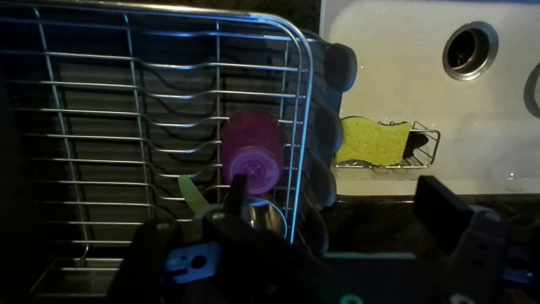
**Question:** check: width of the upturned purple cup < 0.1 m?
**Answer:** Yes.

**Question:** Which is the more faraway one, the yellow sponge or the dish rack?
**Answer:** yellow sponge

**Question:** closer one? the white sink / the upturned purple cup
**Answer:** upturned purple cup

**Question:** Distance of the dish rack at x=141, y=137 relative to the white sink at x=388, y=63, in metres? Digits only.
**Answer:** 0.491

